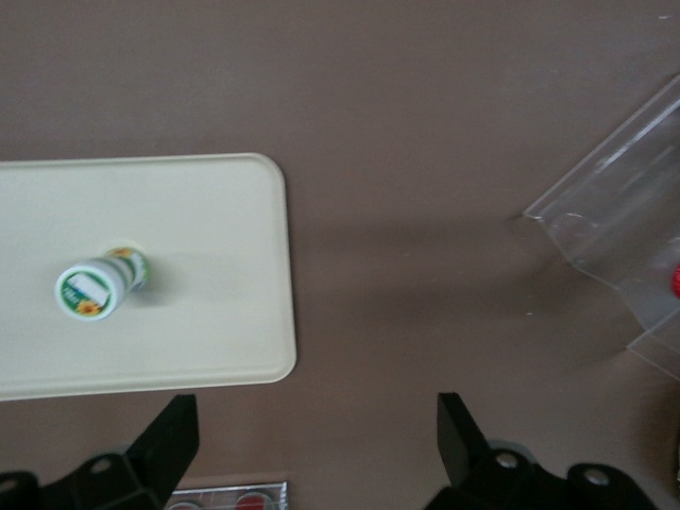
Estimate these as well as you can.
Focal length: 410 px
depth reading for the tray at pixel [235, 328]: 481 millimetres
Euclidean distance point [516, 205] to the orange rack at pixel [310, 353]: no orange rack in this image
